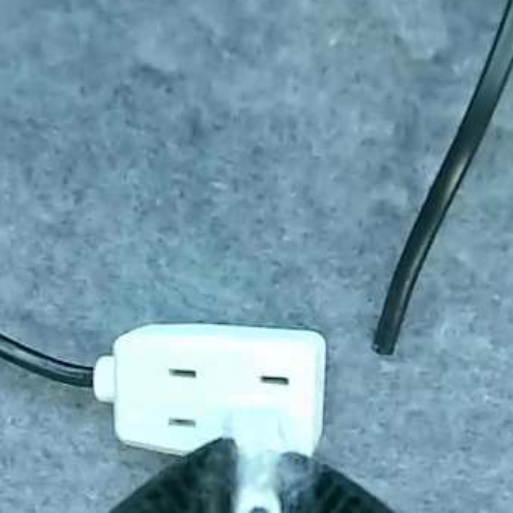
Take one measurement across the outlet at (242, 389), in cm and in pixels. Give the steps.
Actual size ≈ 5.8 cm
Edges: (93, 388), (324, 391)
Size in the image = sqrt((324 - 93)^2 + (391 - 388)^2) = 231 px
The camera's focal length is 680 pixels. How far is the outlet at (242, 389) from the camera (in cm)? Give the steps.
Depth = focal length * actual size / size in the image = 680 * 5.8 / 231 = 17.1 cm
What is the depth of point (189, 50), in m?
0.160
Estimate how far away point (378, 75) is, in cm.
15.5
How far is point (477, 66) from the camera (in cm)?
15.1
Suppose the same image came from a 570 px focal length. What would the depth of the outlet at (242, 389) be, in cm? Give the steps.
Depth = focal length * actual size / size in the image = 570 * 5.8 / 231 = 14.3 cm
